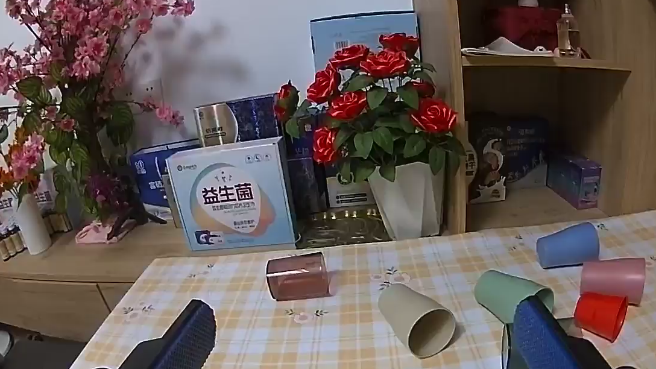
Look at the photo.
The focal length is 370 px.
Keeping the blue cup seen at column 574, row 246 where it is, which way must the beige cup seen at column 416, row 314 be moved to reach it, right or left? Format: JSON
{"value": "right"}
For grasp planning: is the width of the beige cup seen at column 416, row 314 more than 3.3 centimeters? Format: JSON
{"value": true}
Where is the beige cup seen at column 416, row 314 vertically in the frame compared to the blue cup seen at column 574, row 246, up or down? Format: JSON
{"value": "down"}
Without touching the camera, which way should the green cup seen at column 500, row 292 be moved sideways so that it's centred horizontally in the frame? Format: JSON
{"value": "left"}
